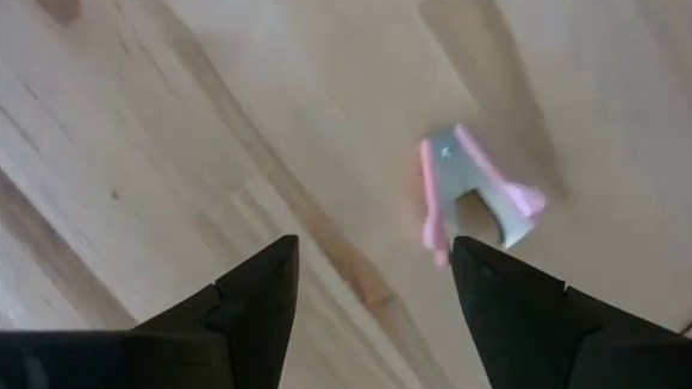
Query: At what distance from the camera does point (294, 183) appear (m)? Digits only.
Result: 0.173
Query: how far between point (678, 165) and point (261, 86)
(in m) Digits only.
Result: 0.199
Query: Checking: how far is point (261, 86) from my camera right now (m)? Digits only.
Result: 0.165
